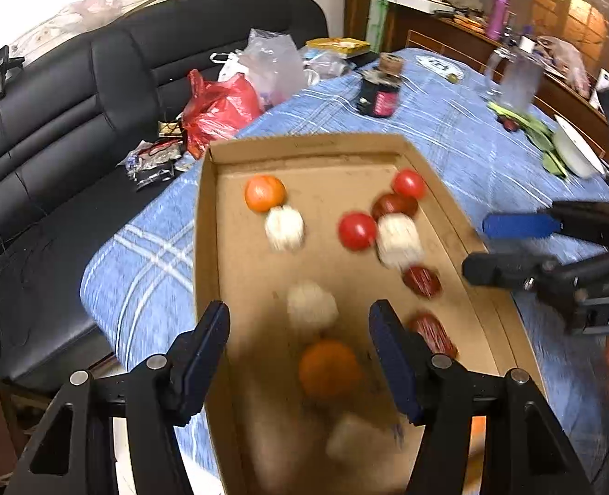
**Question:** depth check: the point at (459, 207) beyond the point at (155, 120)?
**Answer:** no

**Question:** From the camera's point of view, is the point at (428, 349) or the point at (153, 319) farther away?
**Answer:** point at (153, 319)

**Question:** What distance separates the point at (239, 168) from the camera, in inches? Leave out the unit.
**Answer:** 10.2

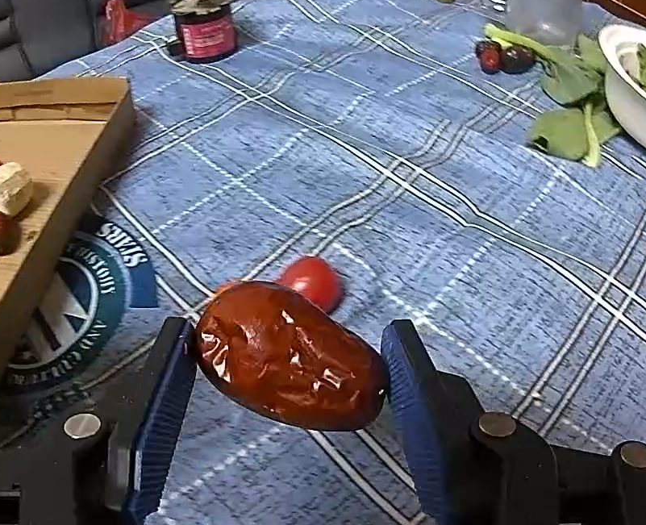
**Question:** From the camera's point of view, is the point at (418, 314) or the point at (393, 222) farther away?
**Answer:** point at (393, 222)

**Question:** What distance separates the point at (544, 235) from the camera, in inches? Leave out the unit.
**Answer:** 11.1

